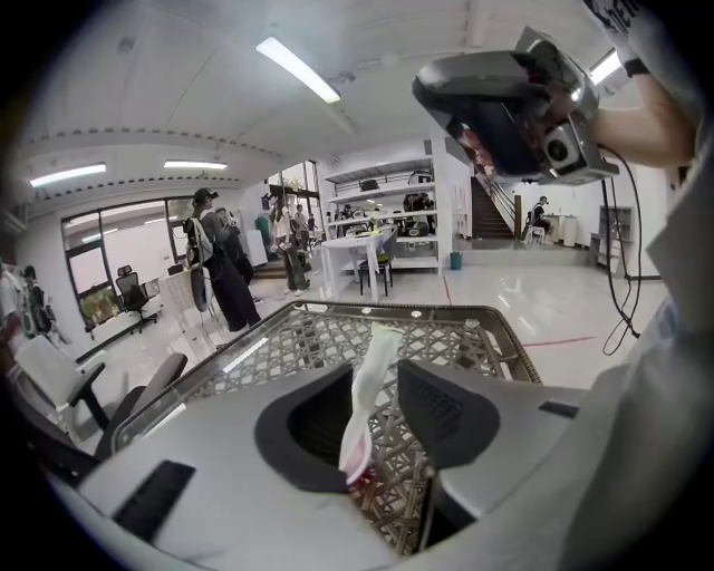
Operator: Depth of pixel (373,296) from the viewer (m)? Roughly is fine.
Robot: About 1.9 meters.
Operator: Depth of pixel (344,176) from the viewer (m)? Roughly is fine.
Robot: About 2.6 meters.
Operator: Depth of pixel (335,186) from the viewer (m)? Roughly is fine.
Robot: About 2.8 meters.
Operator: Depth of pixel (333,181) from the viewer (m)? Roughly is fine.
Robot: About 2.7 meters.
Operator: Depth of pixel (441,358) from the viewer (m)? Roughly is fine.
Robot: About 0.3 meters.
